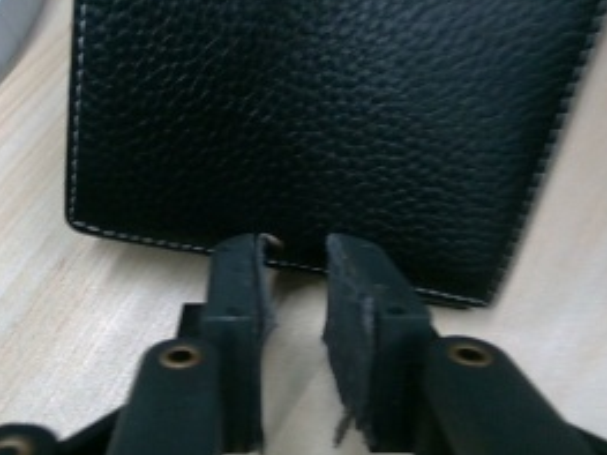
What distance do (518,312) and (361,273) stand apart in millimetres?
59

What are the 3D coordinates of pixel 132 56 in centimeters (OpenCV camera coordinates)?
(-3.0, -3.0, 8.7)

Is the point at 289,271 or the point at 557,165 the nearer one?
the point at 289,271

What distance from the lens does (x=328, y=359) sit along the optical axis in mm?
114

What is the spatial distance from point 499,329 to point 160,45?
97 millimetres

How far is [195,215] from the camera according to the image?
3.74 inches

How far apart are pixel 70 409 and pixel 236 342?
0.06m

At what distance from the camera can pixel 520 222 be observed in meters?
0.10

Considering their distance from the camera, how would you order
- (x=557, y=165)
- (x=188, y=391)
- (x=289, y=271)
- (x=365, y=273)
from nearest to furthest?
(x=188, y=391) < (x=365, y=273) < (x=289, y=271) < (x=557, y=165)

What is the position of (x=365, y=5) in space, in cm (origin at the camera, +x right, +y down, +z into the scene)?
(1.0, -3.7, 8.6)

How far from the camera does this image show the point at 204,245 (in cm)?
9.7

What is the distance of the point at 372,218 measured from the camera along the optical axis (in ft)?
0.31

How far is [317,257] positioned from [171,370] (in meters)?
0.04

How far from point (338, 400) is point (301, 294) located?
25 millimetres

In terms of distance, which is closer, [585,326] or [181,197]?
[181,197]

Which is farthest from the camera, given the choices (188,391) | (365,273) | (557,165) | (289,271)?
(557,165)

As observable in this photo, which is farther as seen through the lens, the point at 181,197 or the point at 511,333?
the point at 511,333

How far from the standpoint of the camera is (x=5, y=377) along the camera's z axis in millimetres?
109

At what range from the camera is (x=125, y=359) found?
0.11 meters

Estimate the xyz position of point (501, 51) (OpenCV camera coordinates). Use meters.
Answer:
(0.033, -0.029, 0.088)

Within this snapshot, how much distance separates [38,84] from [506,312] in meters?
0.14

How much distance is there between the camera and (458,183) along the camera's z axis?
0.308 ft

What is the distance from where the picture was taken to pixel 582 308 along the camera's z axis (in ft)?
0.41
